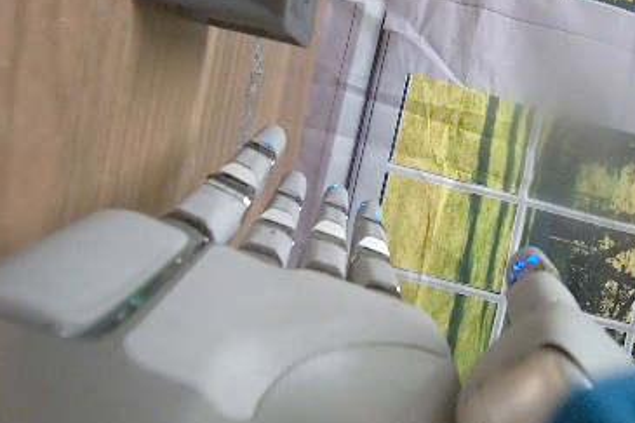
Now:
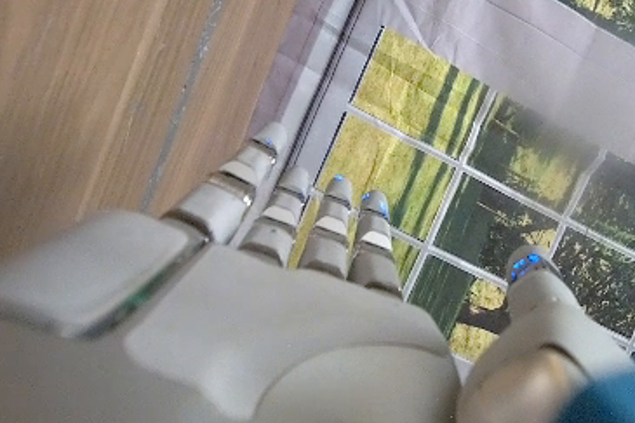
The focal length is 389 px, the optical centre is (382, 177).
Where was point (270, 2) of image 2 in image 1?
[293, 82]
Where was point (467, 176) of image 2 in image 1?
[531, 210]
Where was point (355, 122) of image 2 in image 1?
[400, 181]
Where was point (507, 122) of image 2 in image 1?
[563, 141]
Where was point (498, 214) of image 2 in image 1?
[575, 244]
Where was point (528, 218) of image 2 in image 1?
[609, 240]
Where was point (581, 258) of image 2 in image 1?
out of view
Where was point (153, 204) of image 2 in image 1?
hidden
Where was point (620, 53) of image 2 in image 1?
out of view
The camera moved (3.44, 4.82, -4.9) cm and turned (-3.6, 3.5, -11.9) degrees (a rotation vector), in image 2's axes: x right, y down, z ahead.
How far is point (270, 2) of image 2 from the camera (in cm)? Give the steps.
In image 1: (293, 82)
Lens distortion: small, but non-square pixels can throw off triangulation
Estimated depth ≈ 45.3 cm
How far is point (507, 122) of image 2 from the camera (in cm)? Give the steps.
In image 1: (563, 141)
Lens distortion: small
With the camera's turn undone = (563, 141) rotated by (3.6, -3.5, 11.9) degrees = (542, 153)
Parallax in x = 542 - 507 = 35 px
Pixels from centre = 542 - 382 = 160 px
Depth = (focal length * move right - pixels from centre * move ahead) / parallax = (389 * 3.44 - 160 * (-4.9)) / 35 = (1338.16 - (-784)) / 35 = 2122.16 / 35 = 60.6 cm
